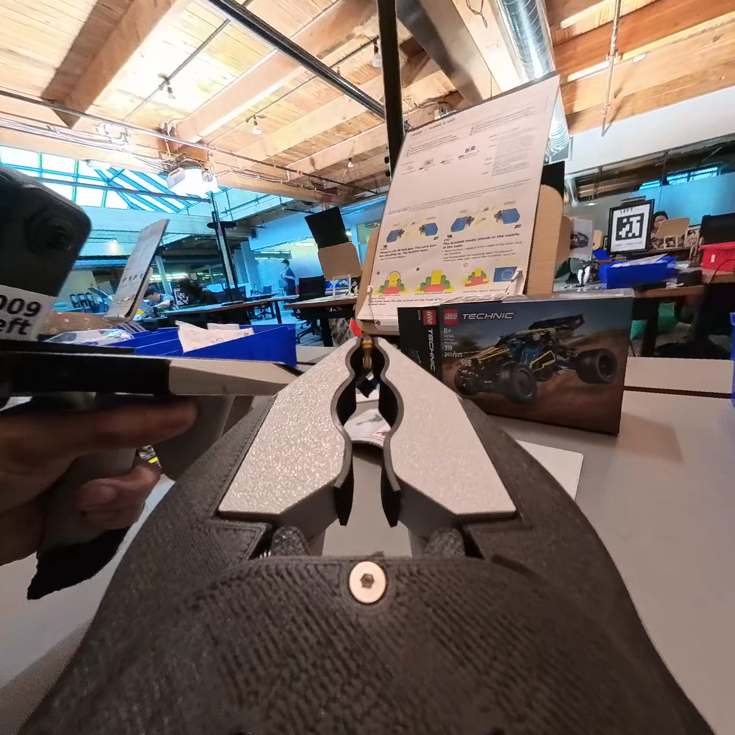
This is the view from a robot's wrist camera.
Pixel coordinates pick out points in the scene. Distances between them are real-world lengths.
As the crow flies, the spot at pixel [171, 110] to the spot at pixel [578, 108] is 604 cm.
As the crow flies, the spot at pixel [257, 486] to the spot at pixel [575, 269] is 212 cm.
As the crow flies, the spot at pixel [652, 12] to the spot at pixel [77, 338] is 611 cm.
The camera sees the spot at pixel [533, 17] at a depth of 241 cm.
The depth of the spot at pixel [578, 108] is 477 cm.
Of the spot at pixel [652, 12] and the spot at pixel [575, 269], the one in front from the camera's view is the spot at pixel [575, 269].
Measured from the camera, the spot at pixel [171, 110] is 434 cm away.
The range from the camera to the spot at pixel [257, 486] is 7 cm.
